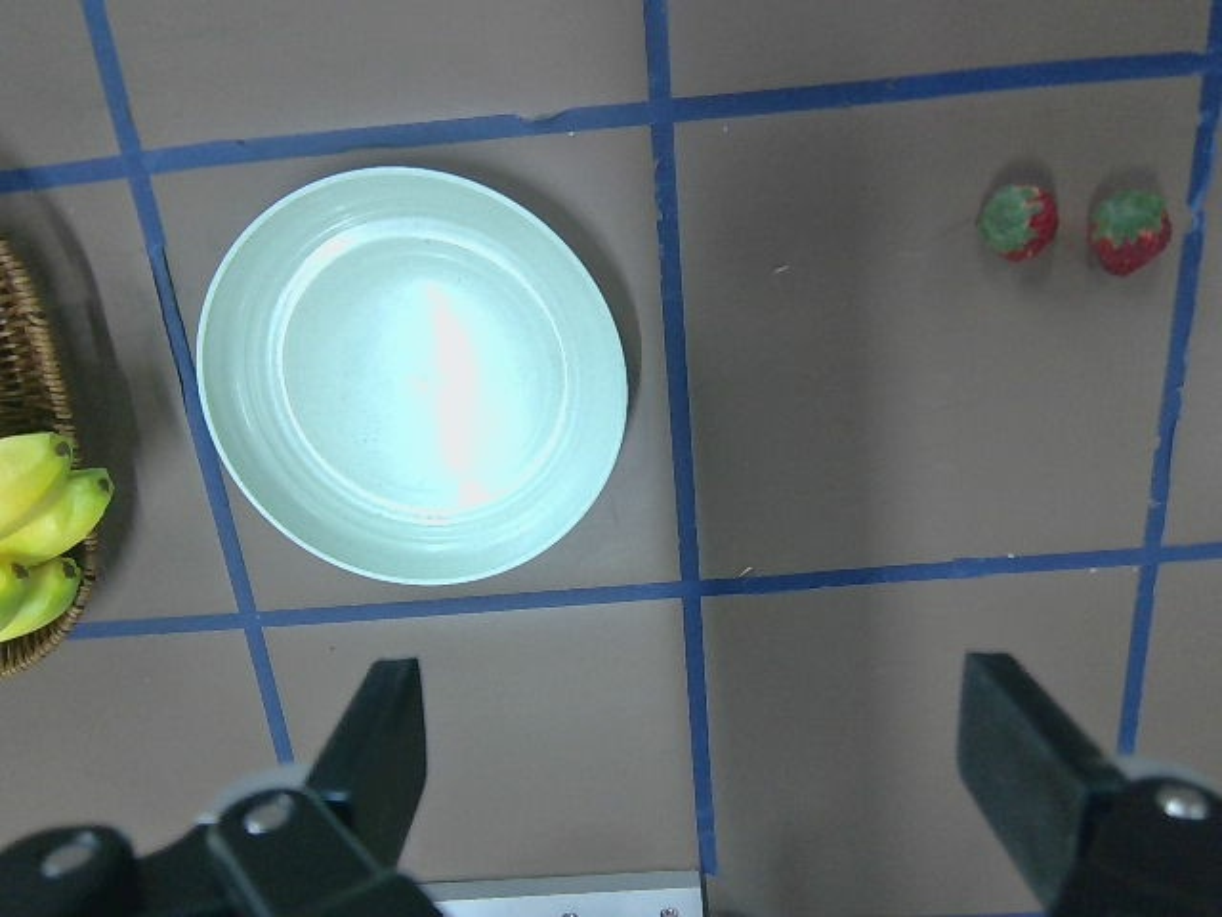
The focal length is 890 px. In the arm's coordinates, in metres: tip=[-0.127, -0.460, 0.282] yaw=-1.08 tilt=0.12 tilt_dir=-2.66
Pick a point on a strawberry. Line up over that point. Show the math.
Strawberry: pixel (1131, 224)
Spot straight below the gripper: (663, 344)
Offset right in the picture ≈ 0.198 m
Offset up in the picture ≈ 0.055 m
Picture right, in the arm's axes = (cos(yaw), sin(yaw)) = (cos(-1.08), sin(-1.08)) = (0.471, -0.882)
Picture up, in the arm's axes = (-sin(yaw), cos(yaw)) = (0.882, 0.471)
Move = offset right × picture right + offset up × picture up = 0.198 × (0.471, -0.882) + 0.055 × (0.882, 0.471) = (0.142, -0.149) m
Target = tip + move = (-0.127, -0.460) + (0.142, -0.149) = (0.015, -0.609) m
Distance to move = √(0.142² + (-0.149)²) = 0.206 m
Lined up to begin with (within 0.02 m)? 0.206 ≥ 0.02, so no
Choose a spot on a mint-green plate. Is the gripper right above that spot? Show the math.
Mint-green plate: pixel (413, 381)
Spot straight below the gripper: (663, 344)
Offset right in the picture ≈ -0.120 m
Offset up in the picture ≈ -0.014 m
Picture right, in the arm's axes = (cos(yaw), sin(yaw)) = (cos(-1.08), sin(-1.08)) = (0.471, -0.882)
Picture up, in the arm's axes = (-sin(yaw), cos(yaw)) = (0.882, 0.471)
Move = offset right × picture right + offset up × picture up = -0.120 × (0.471, -0.882) + (-0.014) × (0.882, 0.471) = (-0.069, 0.099) m
Target = tip + move = (-0.127, -0.460) + (-0.069, 0.099) = (-0.196, -0.361) m
Distance to move = √((-0.069)² + 0.099²) = 0.121 m
Lined up (within 0.02 m)? 0.121 ≥ 0.02, so no
